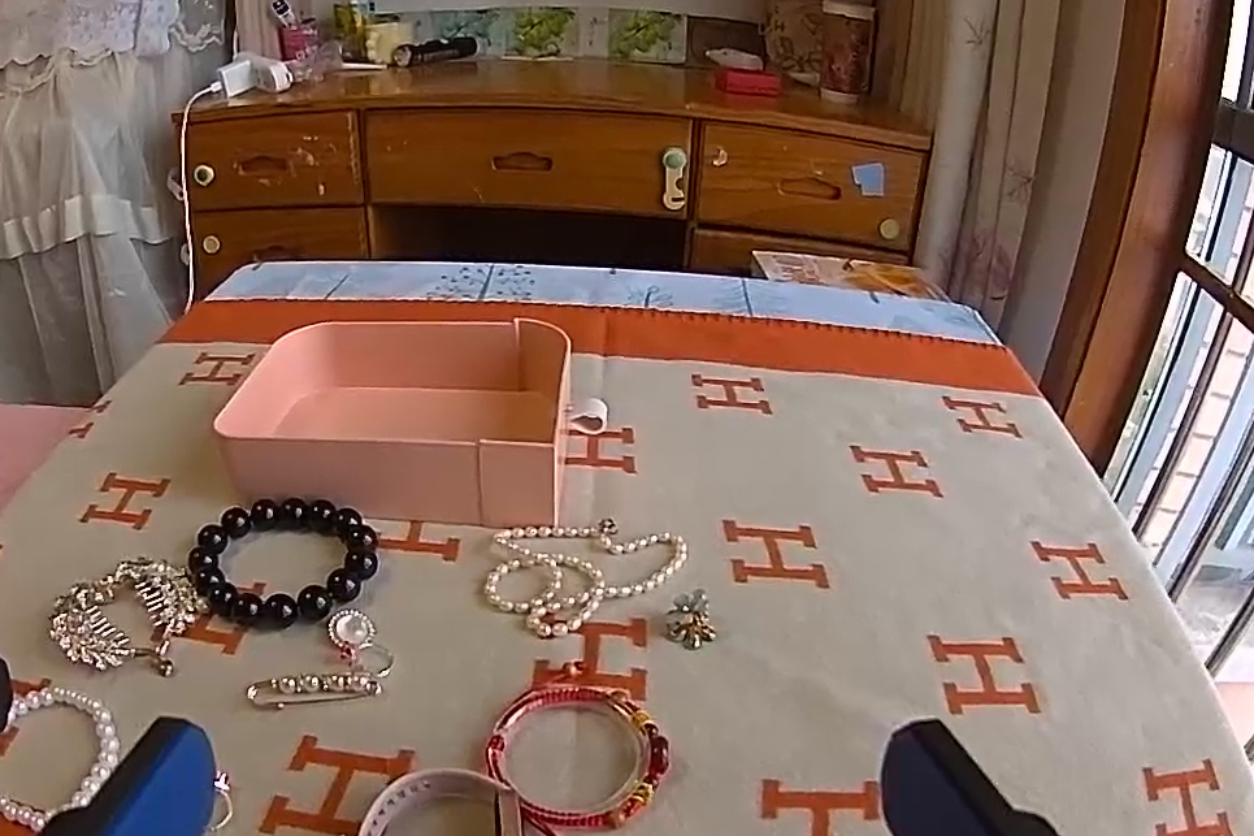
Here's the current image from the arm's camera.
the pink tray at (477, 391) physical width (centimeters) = 19
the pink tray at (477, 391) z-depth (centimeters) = 49
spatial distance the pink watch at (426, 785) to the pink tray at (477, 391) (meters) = 0.28
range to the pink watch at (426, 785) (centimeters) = 26
